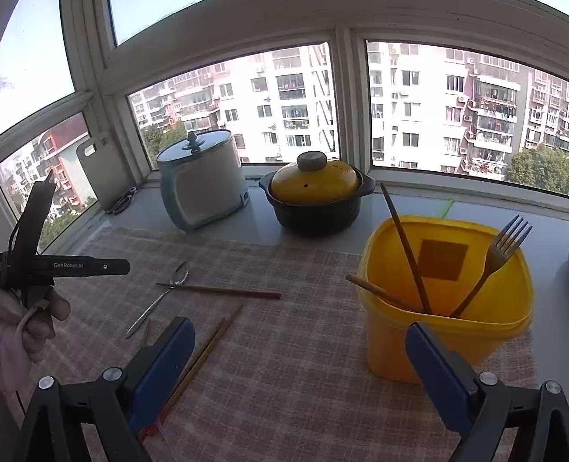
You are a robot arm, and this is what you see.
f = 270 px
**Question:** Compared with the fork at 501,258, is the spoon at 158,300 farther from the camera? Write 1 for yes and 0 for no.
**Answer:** 1

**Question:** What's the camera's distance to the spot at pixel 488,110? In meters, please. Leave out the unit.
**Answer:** 0.381

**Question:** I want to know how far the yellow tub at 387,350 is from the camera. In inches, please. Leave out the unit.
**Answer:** 7.5

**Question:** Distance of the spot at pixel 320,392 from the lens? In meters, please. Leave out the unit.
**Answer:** 0.242

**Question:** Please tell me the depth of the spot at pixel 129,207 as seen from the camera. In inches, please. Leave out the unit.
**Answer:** 27.5

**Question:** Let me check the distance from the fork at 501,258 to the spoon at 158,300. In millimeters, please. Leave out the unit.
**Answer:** 448

